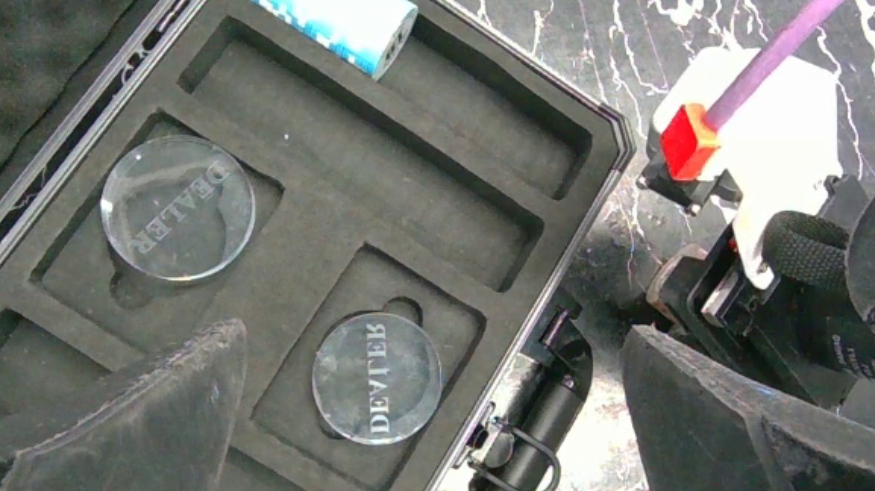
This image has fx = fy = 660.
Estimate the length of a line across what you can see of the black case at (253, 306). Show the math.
Physical size ~ 21.6 cm
Edges: (35, 157), (460, 447)
Apparent size = sqrt((460 - 35)**2 + (447 - 157)**2) = 515 px
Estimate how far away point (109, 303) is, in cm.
28.1
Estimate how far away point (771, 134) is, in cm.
21.2
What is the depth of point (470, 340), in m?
0.301
